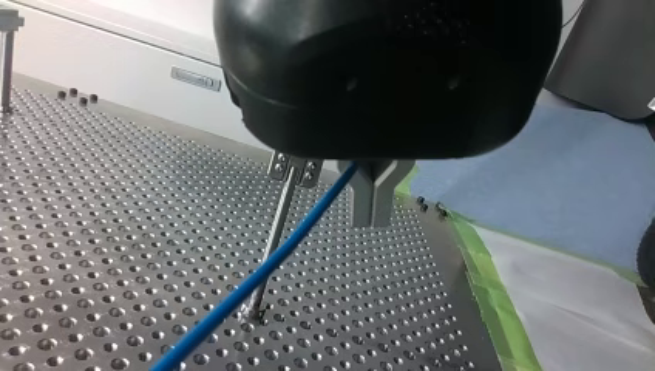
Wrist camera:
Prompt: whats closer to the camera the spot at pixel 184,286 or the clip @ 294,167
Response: The clip @ 294,167

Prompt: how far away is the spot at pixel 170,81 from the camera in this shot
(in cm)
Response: About 111.0 cm

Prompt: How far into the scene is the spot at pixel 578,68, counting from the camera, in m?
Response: About 1.191 m

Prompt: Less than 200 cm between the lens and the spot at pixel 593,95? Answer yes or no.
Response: Yes

